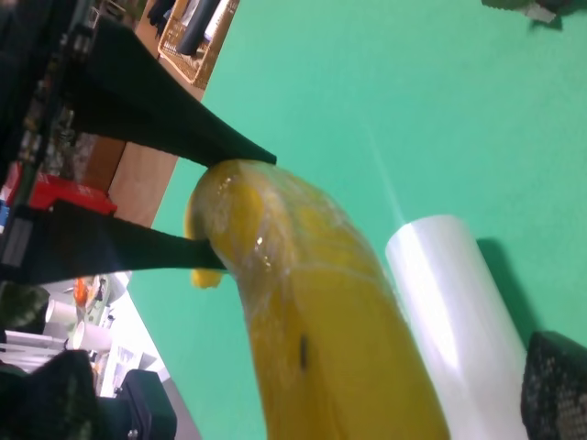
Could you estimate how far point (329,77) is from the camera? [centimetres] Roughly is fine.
It's about 48 cm away.

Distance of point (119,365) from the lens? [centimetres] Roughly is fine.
134 cm from the camera.

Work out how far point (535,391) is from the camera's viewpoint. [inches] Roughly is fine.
Around 4 in.

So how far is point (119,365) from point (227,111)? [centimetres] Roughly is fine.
About 91 cm, straight-line.

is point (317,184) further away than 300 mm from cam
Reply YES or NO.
YES

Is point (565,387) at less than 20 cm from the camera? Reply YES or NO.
YES

